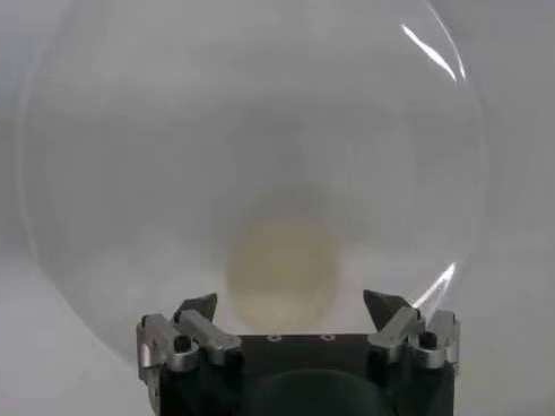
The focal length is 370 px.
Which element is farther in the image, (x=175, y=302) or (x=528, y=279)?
(x=528, y=279)

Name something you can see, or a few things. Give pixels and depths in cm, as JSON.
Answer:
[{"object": "bun", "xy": [285, 270], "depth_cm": 27.3}]

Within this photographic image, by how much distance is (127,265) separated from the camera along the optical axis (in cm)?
24.4

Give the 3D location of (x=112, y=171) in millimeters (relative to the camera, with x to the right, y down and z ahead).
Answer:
(-105, -23, 235)

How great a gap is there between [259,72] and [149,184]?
0.346 feet

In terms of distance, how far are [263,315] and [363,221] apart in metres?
0.10

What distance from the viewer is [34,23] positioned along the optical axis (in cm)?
23.0

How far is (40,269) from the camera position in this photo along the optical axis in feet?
0.78

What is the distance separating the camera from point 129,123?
23.7 centimetres

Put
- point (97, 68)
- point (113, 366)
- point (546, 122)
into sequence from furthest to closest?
point (546, 122) → point (113, 366) → point (97, 68)

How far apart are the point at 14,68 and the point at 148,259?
5.69 inches

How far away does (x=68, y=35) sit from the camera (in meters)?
0.22

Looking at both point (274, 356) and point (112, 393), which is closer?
point (274, 356)

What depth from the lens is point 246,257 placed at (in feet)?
0.87

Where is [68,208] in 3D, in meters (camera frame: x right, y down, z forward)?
(-0.127, 0.000, 0.224)

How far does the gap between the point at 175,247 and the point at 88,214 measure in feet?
0.19

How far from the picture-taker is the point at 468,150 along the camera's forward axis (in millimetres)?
283

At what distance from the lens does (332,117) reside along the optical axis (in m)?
0.27
